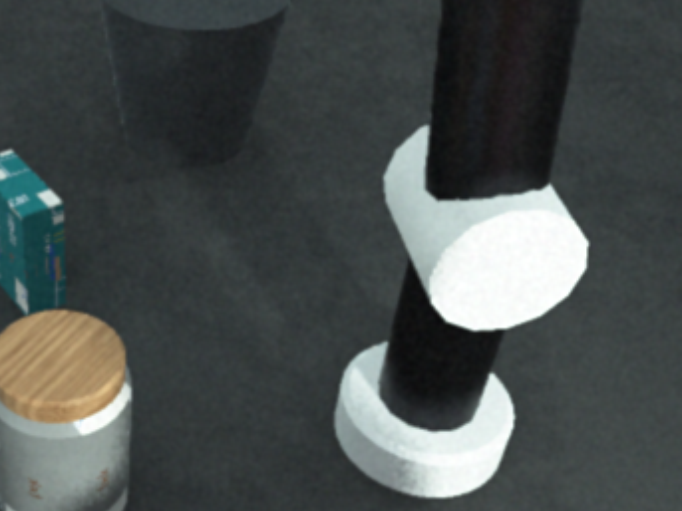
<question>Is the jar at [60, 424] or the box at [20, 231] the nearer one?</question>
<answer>jar</answer>
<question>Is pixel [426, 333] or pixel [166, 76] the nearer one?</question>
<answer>pixel [426, 333]</answer>
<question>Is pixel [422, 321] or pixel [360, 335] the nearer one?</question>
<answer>pixel [422, 321]</answer>
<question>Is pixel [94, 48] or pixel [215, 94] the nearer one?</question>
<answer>pixel [215, 94]</answer>
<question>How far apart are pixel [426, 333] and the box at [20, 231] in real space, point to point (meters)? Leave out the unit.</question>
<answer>0.248</answer>
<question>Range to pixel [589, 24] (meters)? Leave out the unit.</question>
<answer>1.083</answer>
